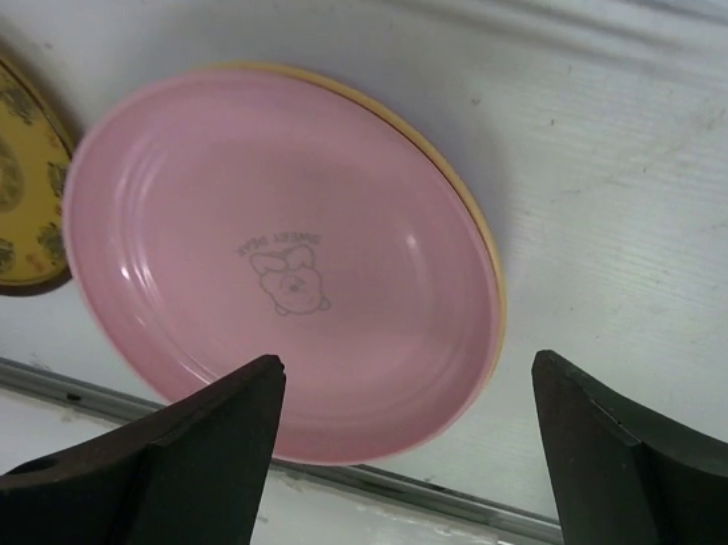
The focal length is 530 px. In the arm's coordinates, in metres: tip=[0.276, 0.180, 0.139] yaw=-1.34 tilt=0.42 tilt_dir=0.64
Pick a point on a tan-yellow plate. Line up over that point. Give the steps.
Tan-yellow plate: at (33, 145)
Spot straight below the gripper: (451, 241)
Offset right in the image ~ -0.213 m
Offset up in the image ~ 0.035 m
Image right, in the arm's axes = (cos(yaw), sin(yaw)) = (cos(-1.34), sin(-1.34)) = (0.229, -0.973)
Image up, in the arm's axes = (-sin(yaw), cos(yaw)) = (0.973, 0.229)
Move = offset right * image right + offset up * image up = -0.213 * (0.229, -0.973) + 0.035 * (0.973, 0.229) = (-0.015, 0.215) m
Goal = tip + move = (0.276, 0.180) + (-0.015, 0.215) = (0.261, 0.395) m
Distance to move = sqrt((-0.015)**2 + 0.215**2) = 0.216 m
Lined up to begin with (within 0.02 m)? 0.216 >= 0.02, so no
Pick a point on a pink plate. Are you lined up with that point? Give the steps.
Pink plate: at (253, 217)
Spot straight below the gripper: (451, 241)
Offset right in the image ~ -0.096 m
Offset up in the image ~ 0.004 m
Image right, in the arm's axes = (cos(yaw), sin(yaw)) = (cos(-1.34), sin(-1.34)) = (0.229, -0.973)
Image up, in the arm's axes = (-sin(yaw), cos(yaw)) = (0.973, 0.229)
Move = offset right * image right + offset up * image up = -0.096 * (0.229, -0.973) + 0.004 * (0.973, 0.229) = (-0.018, 0.094) m
Goal = tip + move = (0.276, 0.180) + (-0.018, 0.094) = (0.258, 0.274) m
Distance to move = sqrt((-0.018)**2 + 0.094**2) = 0.096 m
Lined up (within 0.02 m)? 0.096 >= 0.02, so no
